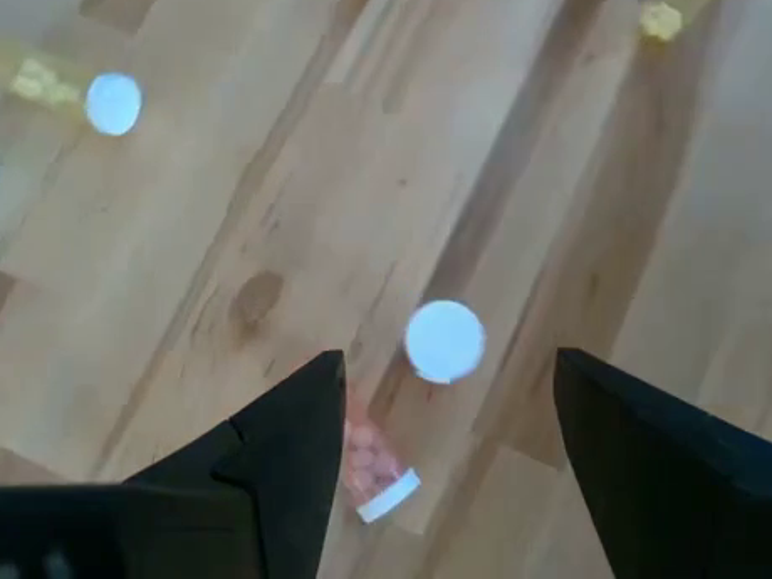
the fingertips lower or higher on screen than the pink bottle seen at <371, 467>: Higher
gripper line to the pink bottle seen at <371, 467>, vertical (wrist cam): Down 10.0 centimetres
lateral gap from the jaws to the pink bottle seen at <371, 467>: Left 2.5 centimetres
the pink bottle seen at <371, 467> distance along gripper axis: 9.1 centimetres
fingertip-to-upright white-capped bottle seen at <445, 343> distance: 7.1 centimetres
